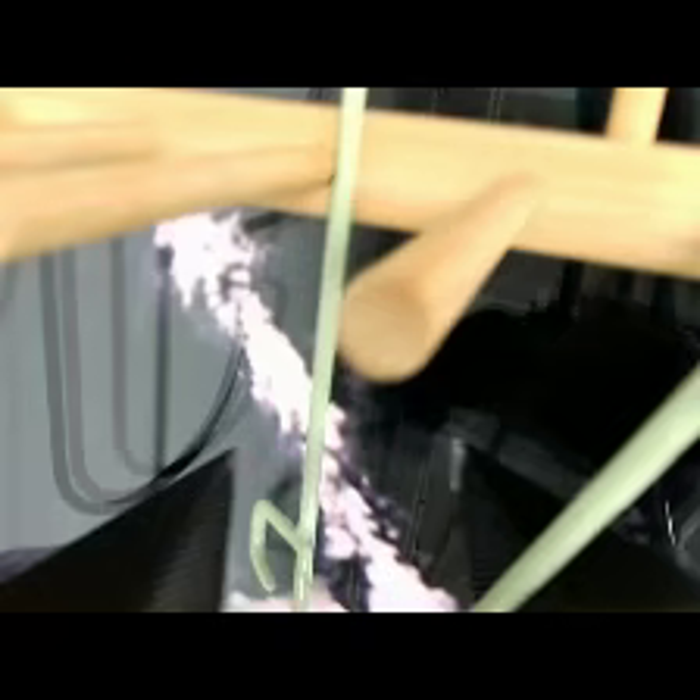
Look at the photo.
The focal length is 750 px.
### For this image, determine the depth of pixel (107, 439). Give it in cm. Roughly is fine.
21 cm

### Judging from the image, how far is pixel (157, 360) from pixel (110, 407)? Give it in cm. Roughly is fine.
2 cm

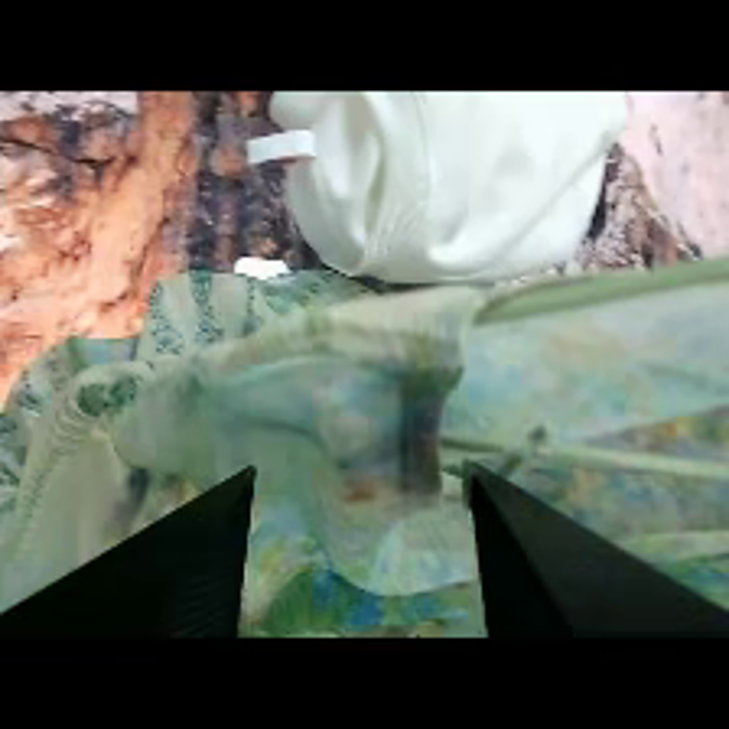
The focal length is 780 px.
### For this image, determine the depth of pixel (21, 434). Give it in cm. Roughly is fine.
42 cm

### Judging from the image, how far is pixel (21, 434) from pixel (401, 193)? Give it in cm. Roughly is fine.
25 cm

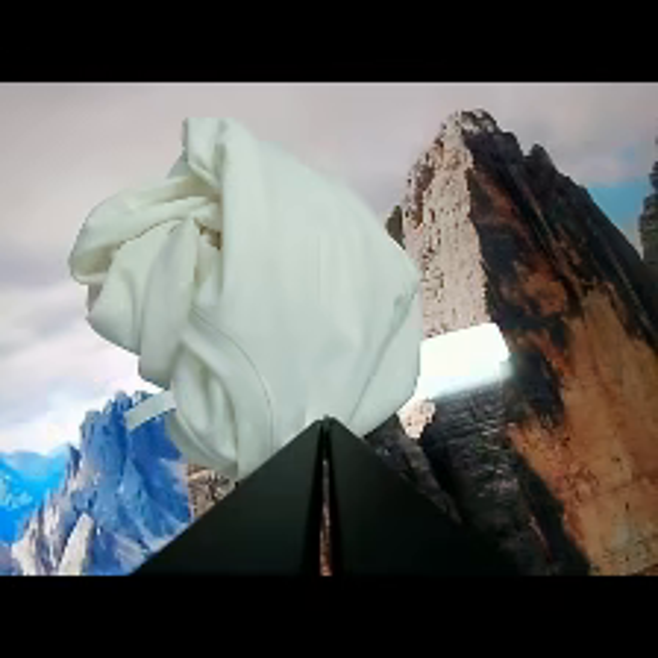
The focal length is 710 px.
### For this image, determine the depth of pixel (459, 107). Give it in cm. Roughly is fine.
72 cm

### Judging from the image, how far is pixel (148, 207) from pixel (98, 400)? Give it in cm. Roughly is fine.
17 cm

